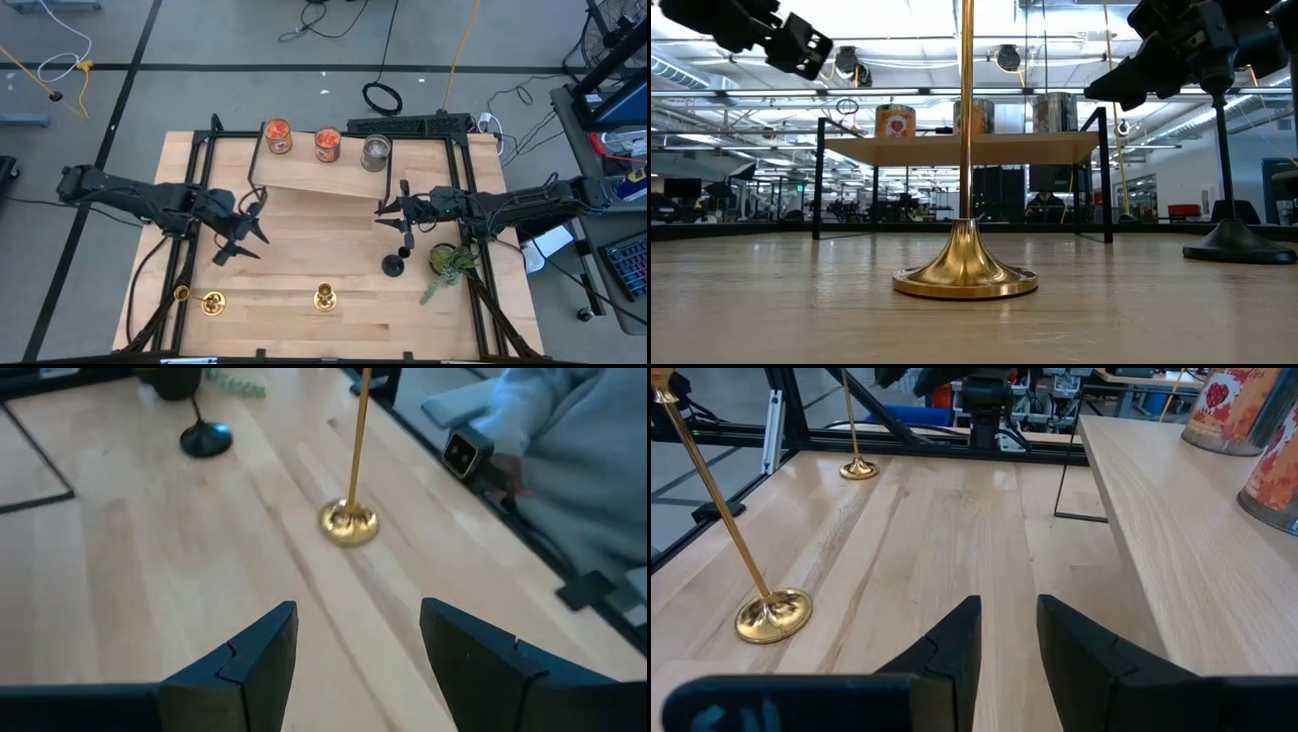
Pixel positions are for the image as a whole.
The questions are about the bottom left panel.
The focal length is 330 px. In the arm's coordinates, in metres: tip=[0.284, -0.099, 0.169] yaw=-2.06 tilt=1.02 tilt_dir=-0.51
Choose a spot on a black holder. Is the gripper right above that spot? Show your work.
Black holder: pixel (207, 437)
Spot straight below the gripper: (334, 723)
Error right in the picture ~ -0.162 m
Error up in the picture ~ 0.333 m
Picture right, in the arm's axes = (cos(yaw), sin(yaw)) = (cos(-2.06), sin(-2.06)) = (-0.470, -0.883)
Picture up, in the arm's axes = (-sin(yaw), cos(yaw)) = (0.883, -0.470)
Move = error right * picture right + error up * picture up = -0.162 * (-0.470, -0.883) + 0.333 * (0.883, -0.470) = (0.370, -0.013) m
Target = tip + move = (0.284, -0.099) + (0.370, -0.013) = (0.654, -0.112) m
Distance to move = sqrt(0.370**2 + (-0.013)**2) = 0.370 m
Lined up (within 0.02 m)? 0.370 >= 0.02, so no
